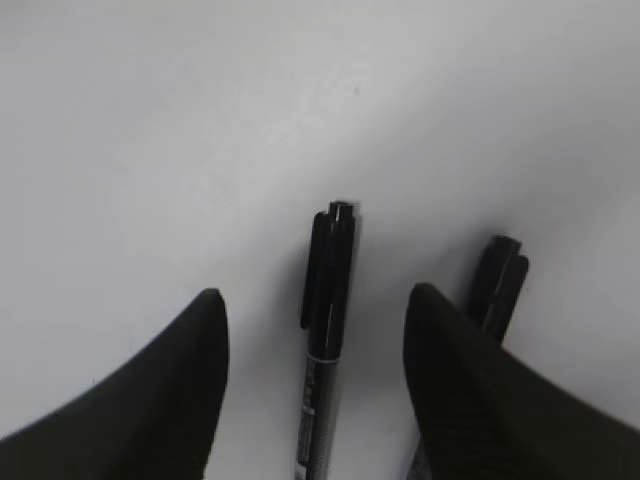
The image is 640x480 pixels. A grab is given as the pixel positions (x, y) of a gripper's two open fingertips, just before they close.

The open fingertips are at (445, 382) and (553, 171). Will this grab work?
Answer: Yes

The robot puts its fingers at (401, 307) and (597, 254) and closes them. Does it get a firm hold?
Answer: No

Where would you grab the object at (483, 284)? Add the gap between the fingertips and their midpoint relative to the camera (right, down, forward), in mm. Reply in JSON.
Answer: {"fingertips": [[473, 350], [523, 211]], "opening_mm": 46, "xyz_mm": [54, 19, 152]}

